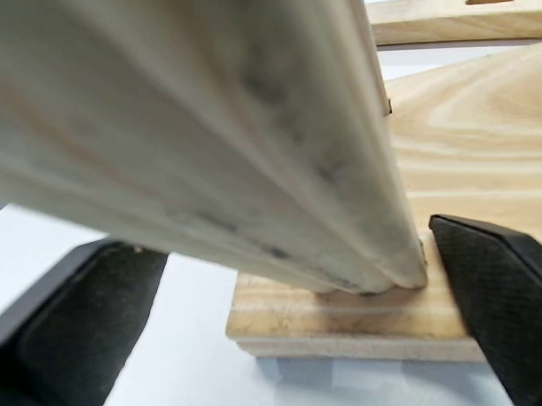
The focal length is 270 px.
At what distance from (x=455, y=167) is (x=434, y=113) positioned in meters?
0.04

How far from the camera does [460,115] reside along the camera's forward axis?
13.1 centimetres

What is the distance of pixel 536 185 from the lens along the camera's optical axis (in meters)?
0.10

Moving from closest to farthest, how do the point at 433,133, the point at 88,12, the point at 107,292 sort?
the point at 88,12
the point at 107,292
the point at 433,133

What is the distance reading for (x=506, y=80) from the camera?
138mm

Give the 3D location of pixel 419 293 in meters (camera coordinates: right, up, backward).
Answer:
(0.047, -0.029, -0.083)

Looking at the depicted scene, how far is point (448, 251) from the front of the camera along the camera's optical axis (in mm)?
85

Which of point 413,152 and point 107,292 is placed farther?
point 413,152

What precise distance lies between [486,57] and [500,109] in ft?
0.17

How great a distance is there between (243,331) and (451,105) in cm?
14.5

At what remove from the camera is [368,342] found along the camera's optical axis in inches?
3.20

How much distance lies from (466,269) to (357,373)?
53 mm

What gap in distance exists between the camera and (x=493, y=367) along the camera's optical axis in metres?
0.06

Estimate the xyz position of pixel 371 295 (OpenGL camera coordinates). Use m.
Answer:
(0.033, -0.031, -0.086)

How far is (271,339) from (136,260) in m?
0.05

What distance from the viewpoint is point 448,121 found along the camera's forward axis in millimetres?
131

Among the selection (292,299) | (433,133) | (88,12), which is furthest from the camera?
(433,133)

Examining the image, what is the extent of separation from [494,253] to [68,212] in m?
0.09

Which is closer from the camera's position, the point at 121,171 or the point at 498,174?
the point at 121,171

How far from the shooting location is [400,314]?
0.262 ft

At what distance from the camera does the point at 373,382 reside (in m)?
0.09

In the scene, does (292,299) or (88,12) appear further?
(292,299)

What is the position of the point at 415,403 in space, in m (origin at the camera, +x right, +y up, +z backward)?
(0.048, -0.066, -0.083)
